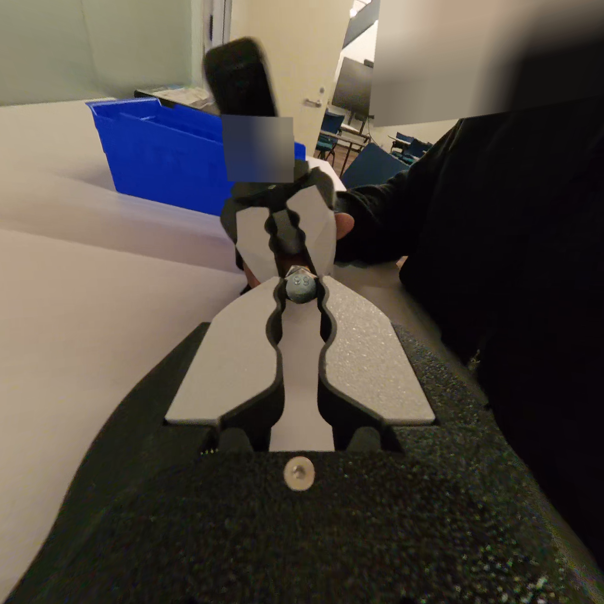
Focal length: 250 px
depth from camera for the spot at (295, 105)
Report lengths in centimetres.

Somewhere near 235.4 cm.

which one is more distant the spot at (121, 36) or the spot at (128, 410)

That would be the spot at (121, 36).

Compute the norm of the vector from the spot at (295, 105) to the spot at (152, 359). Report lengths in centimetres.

285.9 cm or so.

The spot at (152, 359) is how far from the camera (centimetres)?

18.6 cm or so.

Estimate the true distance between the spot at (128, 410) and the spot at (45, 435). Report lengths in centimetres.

Just about 12.5 cm.

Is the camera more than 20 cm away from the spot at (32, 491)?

no

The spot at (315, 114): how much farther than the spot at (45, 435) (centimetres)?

It's 225.1 cm farther away.

